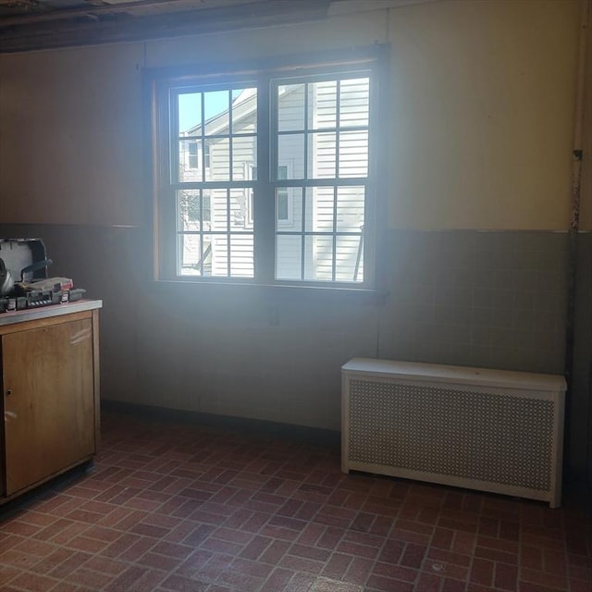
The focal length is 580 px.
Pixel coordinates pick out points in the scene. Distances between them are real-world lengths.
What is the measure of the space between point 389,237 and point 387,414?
1175mm

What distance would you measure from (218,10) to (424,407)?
2.97 m

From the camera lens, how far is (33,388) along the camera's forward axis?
3.16m

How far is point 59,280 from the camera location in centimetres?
344

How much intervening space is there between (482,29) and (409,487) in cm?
284

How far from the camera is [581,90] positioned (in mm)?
3396

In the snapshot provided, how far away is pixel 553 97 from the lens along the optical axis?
11.5 ft

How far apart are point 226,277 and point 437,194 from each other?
170 cm

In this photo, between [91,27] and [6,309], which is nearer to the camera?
[6,309]

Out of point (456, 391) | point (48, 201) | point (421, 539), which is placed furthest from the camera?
point (48, 201)

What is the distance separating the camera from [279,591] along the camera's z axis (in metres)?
2.47

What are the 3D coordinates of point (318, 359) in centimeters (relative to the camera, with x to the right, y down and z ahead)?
(16, 45, 418)

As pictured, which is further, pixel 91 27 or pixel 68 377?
pixel 91 27

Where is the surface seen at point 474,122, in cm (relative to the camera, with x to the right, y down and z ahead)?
(113, -109, 367)

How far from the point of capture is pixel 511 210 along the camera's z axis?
3.63 meters

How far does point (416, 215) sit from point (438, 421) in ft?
4.39

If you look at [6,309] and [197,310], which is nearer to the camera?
[6,309]

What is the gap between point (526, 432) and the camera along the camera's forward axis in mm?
3289

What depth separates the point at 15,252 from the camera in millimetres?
3461

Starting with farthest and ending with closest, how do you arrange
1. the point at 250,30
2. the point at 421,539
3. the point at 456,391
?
1. the point at 250,30
2. the point at 456,391
3. the point at 421,539

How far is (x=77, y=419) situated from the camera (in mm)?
3479

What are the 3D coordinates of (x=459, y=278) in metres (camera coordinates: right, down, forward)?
(1.06, -0.11, 3.77)

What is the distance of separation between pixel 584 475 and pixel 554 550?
0.91m
